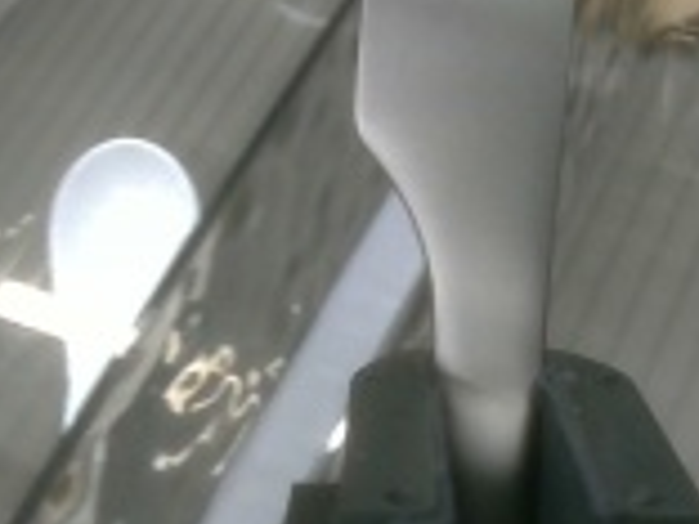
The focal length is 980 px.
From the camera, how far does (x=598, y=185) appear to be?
27.4 cm

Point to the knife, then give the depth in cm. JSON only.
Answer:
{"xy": [468, 114], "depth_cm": 9.5}

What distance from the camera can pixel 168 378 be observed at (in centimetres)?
20.6

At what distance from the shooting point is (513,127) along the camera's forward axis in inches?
3.72

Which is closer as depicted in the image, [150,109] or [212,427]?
[212,427]

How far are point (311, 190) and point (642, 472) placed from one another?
169 millimetres

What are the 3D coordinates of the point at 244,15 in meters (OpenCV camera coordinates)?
(-0.033, -0.078, 0.325)

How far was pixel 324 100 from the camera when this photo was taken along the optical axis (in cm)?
22.7

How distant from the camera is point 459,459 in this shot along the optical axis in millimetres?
91

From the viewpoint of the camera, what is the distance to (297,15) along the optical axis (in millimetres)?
322

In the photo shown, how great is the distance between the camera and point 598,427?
0.08 metres

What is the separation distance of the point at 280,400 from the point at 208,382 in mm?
40

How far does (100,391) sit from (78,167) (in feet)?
0.35

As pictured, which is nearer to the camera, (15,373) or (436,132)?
(436,132)

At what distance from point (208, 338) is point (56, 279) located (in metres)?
0.07

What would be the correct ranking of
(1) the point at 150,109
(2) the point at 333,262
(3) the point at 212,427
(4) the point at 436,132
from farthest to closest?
(1) the point at 150,109 → (2) the point at 333,262 → (3) the point at 212,427 → (4) the point at 436,132

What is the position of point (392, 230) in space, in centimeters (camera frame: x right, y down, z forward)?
(1.2, -0.8, 27.9)

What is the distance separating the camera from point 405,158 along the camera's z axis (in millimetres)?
95
